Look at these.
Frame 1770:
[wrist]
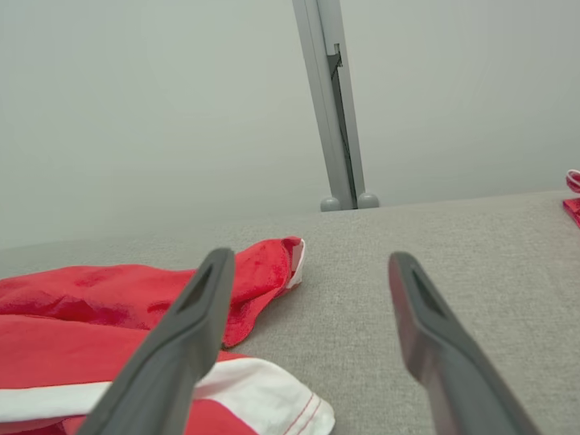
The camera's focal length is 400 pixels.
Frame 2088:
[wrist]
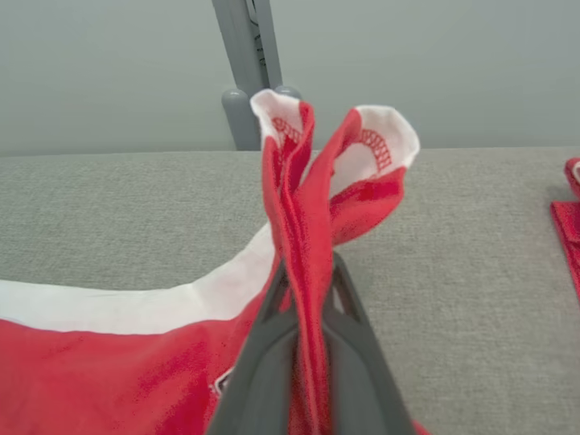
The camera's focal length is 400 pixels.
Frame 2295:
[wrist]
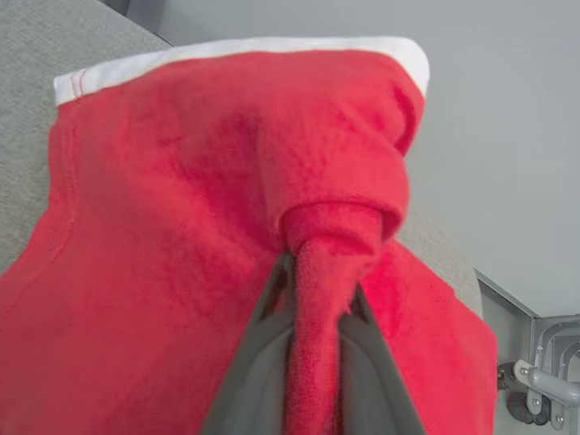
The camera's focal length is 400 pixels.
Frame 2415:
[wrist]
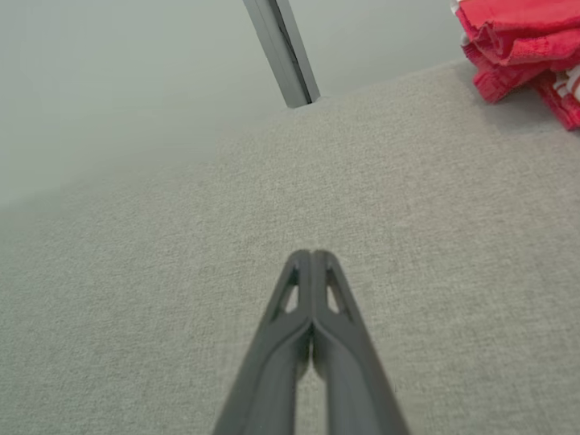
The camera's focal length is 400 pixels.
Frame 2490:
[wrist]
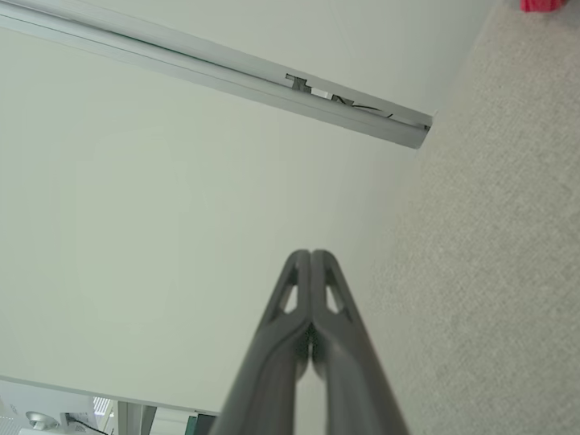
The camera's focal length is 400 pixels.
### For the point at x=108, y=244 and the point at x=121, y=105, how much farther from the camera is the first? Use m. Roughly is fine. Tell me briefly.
Looks like 0.16 m.

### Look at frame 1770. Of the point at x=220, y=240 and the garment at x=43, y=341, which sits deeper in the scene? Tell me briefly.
The point at x=220, y=240 is the farther one.

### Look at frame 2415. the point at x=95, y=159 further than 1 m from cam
no

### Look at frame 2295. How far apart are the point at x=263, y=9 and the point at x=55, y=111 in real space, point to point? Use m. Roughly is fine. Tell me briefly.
I'd say 0.36 m.

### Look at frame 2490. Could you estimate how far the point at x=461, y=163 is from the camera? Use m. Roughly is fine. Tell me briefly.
0.30 m.

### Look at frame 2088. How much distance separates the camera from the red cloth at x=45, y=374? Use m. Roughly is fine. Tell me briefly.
Looks like 0.17 m.

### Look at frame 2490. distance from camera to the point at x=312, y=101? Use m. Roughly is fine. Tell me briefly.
Depth: 0.69 m.

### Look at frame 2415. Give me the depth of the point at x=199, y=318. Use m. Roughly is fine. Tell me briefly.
0.23 m from the camera.

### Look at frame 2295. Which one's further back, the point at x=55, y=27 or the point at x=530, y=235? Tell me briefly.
My answer is the point at x=530, y=235.

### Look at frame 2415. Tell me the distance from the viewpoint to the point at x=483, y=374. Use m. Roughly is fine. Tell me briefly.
0.15 m, roughly.

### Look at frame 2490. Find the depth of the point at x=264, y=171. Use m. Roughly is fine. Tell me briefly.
It's roughly 0.76 m from the lens.

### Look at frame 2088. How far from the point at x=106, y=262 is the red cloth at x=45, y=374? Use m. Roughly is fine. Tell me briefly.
Just about 0.08 m.

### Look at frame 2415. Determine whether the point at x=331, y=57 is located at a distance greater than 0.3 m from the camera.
yes

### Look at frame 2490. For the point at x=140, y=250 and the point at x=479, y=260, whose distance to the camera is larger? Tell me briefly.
The point at x=140, y=250 sits farther back.

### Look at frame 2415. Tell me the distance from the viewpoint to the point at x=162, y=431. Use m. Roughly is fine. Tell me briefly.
It's 0.19 m away.

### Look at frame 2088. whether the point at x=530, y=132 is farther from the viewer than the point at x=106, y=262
yes

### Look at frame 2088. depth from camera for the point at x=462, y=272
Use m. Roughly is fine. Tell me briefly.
Depth: 0.21 m.

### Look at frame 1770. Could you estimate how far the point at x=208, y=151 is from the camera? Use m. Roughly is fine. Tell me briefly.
0.77 m, roughly.

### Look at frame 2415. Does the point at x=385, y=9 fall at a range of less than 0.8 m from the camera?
yes

